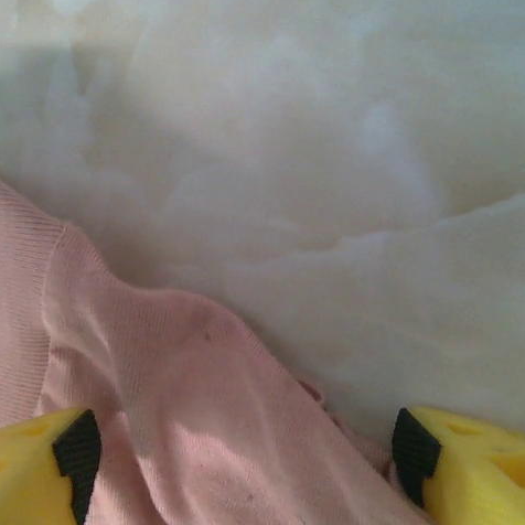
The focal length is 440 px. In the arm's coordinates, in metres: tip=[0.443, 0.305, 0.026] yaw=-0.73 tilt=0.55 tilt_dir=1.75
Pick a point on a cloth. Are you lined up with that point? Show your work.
Cloth: pixel (15, 327)
Spot straight below the gripper: (248, 428)
Error right in the image ≈ -0.063 m
Error up in the image ≈ 0.018 m
Image right, in the arm's axes = (cos(yaw), sin(yaw)) = (cos(-0.73), sin(-0.73)) = (0.745, -0.667)
Image up, in the arm's axes = (-sin(yaw), cos(yaw)) = (0.667, 0.745)
Move = error right × image right + error up × image up = -0.063 × (0.745, -0.667) + 0.018 × (0.667, 0.745) = (-0.035, 0.055) m
New position = tip + move = (0.443, 0.305) + (-0.035, 0.055) = (0.408, 0.360) m
Distance to move = √((-0.035)² + 0.055²) = 0.065 m
Lined up (within 0.02 m)? 0.065 ≥ 0.02, so no
